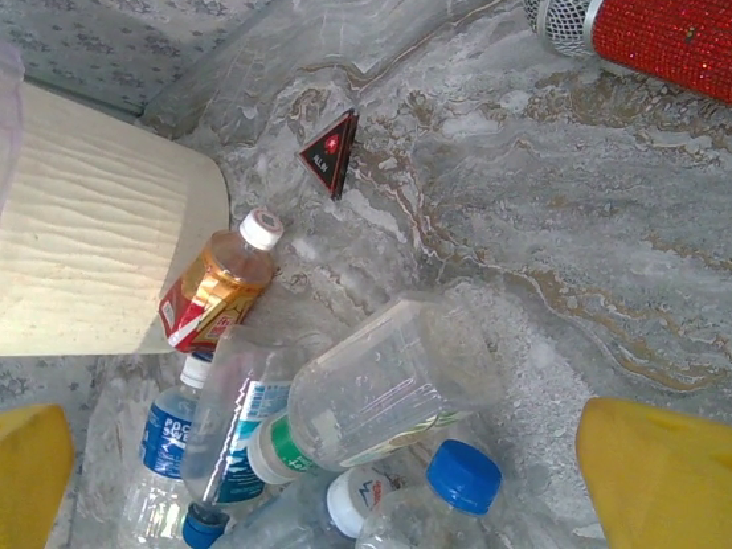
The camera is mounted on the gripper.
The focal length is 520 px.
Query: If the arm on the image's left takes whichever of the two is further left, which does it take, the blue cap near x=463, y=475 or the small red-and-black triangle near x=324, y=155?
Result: the small red-and-black triangle
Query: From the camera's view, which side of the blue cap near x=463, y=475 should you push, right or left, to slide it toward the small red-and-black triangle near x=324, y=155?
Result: right
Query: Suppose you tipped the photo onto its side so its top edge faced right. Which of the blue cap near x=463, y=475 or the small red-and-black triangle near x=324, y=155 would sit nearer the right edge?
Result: the small red-and-black triangle
